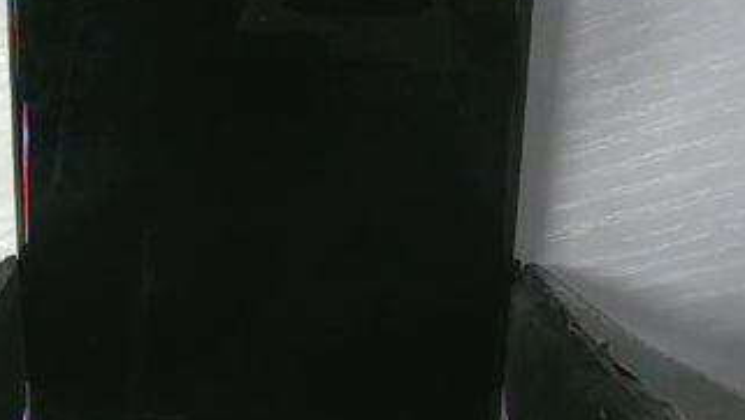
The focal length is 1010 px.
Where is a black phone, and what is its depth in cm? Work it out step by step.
Location: (268, 77)
Opposite edges: (19, 257), (511, 257)
Apparent size = 511 - 19 = 492 px
Actual size ≈ 7.0 cm
Distance from the camera = focal length * actual size / apparent size = 1010 * 7.0 / 492 = 14.4 cm
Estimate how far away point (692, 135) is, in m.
0.139
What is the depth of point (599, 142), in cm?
14.5
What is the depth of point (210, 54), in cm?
13.5
